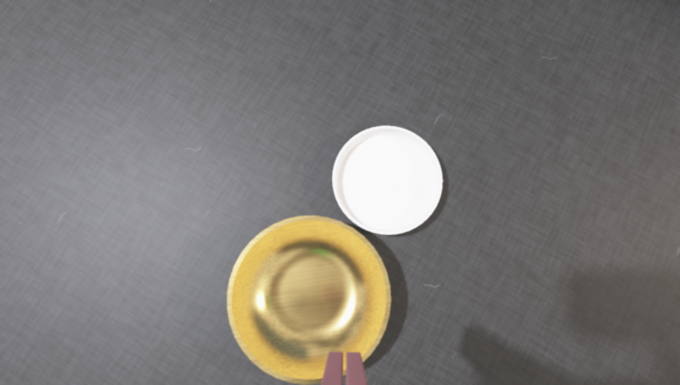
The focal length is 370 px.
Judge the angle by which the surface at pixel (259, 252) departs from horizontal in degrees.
Approx. 55°.
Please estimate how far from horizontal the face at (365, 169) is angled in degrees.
Approx. 0°.
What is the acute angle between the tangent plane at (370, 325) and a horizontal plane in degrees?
Approx. 54°.
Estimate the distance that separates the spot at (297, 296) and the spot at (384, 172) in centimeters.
Approx. 11.2cm.
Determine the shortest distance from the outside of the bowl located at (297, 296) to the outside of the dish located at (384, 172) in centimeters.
Approx. 1.0cm.
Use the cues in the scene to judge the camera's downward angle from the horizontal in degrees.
Approx. 81°.
